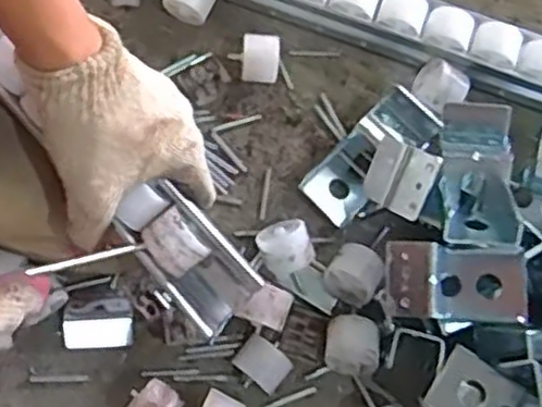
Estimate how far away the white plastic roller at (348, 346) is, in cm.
49.8
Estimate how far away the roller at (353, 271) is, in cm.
51.2
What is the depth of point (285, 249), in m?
0.50
